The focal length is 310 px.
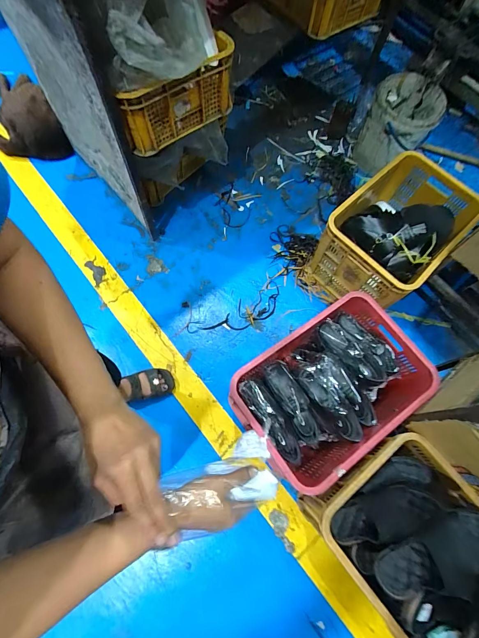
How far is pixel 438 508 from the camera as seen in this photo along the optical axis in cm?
68.7

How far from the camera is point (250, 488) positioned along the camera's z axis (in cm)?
37.8

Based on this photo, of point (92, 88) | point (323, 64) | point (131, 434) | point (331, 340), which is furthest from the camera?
point (323, 64)

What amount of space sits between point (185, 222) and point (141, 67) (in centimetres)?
66.4

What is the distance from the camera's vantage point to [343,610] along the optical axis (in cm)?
94.1

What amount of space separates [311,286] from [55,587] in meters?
1.195

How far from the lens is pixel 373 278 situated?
1081 millimetres

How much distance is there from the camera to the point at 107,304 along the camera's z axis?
47.94 inches

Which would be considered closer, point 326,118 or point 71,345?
point 71,345

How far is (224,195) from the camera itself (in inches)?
57.12

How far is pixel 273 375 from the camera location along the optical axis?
0.893 m

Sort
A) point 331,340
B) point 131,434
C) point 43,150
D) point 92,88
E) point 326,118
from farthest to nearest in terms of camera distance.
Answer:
1. point 326,118
2. point 43,150
3. point 331,340
4. point 92,88
5. point 131,434

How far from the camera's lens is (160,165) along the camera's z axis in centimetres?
115.1

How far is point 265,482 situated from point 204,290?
0.961 meters

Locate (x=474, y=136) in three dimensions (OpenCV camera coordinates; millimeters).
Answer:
(1282, -998, 1706)

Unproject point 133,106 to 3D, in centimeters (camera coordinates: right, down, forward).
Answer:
(-26.4, -52.9, 78.0)

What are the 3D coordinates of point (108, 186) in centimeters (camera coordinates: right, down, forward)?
(-56.2, -56.7, 133.9)

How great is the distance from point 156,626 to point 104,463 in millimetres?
1039

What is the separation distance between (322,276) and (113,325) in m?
0.860

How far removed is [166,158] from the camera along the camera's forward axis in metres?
1.122

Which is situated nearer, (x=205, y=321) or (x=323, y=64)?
(x=205, y=321)

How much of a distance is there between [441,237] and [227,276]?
0.863 meters

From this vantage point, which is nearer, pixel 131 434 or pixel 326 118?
pixel 131 434
